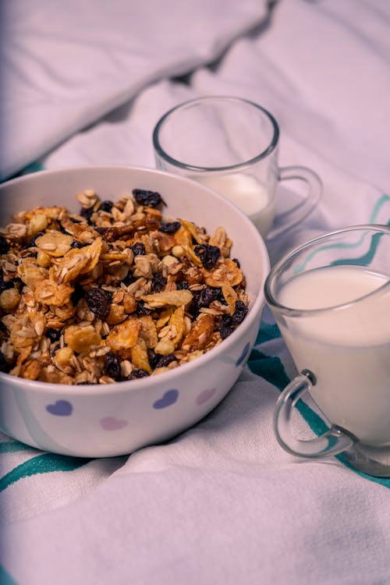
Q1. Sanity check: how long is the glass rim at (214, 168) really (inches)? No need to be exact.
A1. close to 3in

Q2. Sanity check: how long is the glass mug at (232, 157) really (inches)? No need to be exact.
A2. close to 4in

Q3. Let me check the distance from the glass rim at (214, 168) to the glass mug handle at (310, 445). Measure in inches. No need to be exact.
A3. Just about 7in.

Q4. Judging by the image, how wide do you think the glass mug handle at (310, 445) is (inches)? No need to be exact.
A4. Best guess: 1in.

